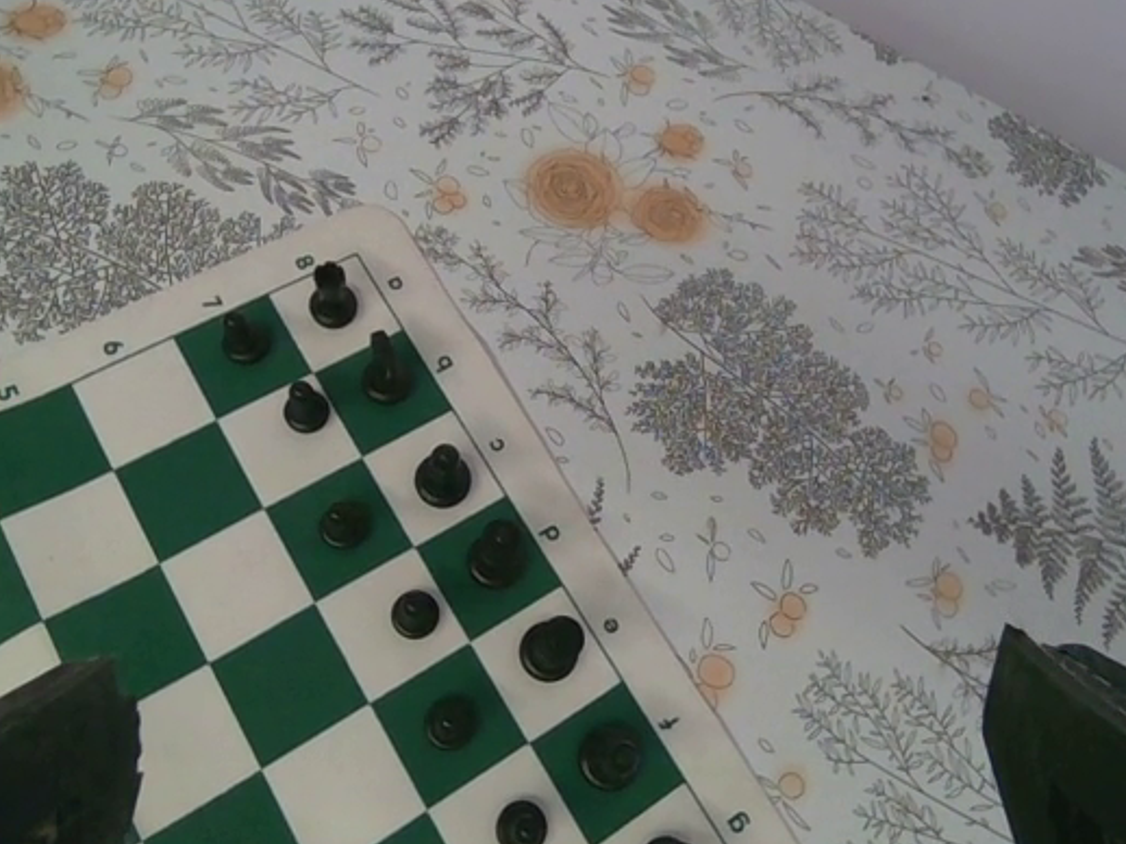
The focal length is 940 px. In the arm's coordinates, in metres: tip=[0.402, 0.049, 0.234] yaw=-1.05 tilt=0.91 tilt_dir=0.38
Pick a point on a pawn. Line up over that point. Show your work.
Pawn: at (305, 410)
Going straight down, the gripper lands at: (462, 789)
Error right in the picture ~ -0.061 m
Error up in the picture ~ 0.119 m
Picture right, in the arm's axes = (cos(yaw), sin(yaw)) = (cos(-1.05), sin(-1.05)) = (0.498, -0.867)
Picture up, in the arm's axes = (-sin(yaw), cos(yaw)) = (0.867, 0.498)
Move = error right * picture right + error up * picture up = -0.061 * (0.498, -0.867) + 0.119 * (0.867, 0.498) = (0.073, 0.112) m
Goal = tip + move = (0.402, 0.049) + (0.073, 0.112) = (0.475, 0.161) m
Length of the move = sqrt(0.073**2 + 0.112**2) = 0.134 m
Lined up to begin with (within 0.02 m)? 0.134 >= 0.02, so no
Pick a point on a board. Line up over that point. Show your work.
Board: at (68, 510)
Going straight down, the gripper lands at: (462, 789)
Error right in the picture ~ -0.135 m
Error up in the picture ~ 0.083 m
Picture right, in the arm's axes = (cos(yaw), sin(yaw)) = (cos(-1.05), sin(-1.05)) = (0.498, -0.867)
Picture up, in the arm's axes = (-sin(yaw), cos(yaw)) = (0.867, 0.498)
Move = error right * picture right + error up * picture up = -0.135 * (0.498, -0.867) + 0.083 * (0.867, 0.498) = (0.005, 0.158) m
Goal = tip + move = (0.402, 0.049) + (0.005, 0.158) = (0.407, 0.207) m
Length of the move = sqrt(0.005**2 + 0.158**2) = 0.158 m
Lined up to begin with (within 0.02 m)? 0.158 >= 0.02, so no
